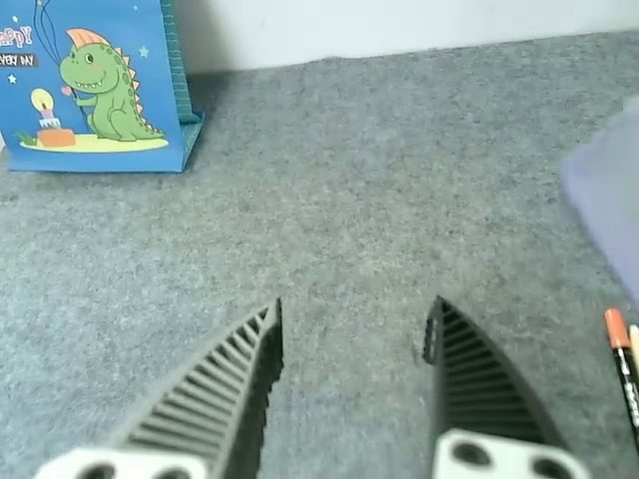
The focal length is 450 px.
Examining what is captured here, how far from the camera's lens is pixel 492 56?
450mm

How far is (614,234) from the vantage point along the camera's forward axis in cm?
33.1

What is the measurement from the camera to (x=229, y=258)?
38.2 cm

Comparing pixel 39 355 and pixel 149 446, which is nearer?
pixel 149 446

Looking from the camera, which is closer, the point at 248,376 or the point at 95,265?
the point at 248,376

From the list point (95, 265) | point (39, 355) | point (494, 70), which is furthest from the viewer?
point (494, 70)

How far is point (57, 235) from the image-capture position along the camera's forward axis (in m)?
0.433

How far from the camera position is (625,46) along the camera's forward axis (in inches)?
16.70

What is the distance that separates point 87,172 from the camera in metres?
0.473

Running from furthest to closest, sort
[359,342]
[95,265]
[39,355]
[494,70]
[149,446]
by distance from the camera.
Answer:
[494,70] → [95,265] → [39,355] → [359,342] → [149,446]

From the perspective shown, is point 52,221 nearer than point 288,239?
No

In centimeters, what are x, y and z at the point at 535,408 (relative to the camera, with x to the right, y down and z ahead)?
(4.2, 3.2, 8.6)

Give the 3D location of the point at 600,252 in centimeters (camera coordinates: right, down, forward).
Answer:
(20.3, 0.9, 32.5)

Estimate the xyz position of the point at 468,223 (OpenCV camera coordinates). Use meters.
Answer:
(0.120, -0.014, 0.358)

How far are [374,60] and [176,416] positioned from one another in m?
0.462

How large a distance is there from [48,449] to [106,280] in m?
0.135

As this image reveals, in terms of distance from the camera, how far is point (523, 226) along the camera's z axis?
34.7 centimetres

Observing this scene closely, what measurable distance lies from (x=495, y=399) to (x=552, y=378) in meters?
0.237

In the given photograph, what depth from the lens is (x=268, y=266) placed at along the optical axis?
0.371 m

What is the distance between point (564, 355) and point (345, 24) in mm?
364

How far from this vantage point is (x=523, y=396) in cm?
9.0

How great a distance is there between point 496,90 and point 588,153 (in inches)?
4.08

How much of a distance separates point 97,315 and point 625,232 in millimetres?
416
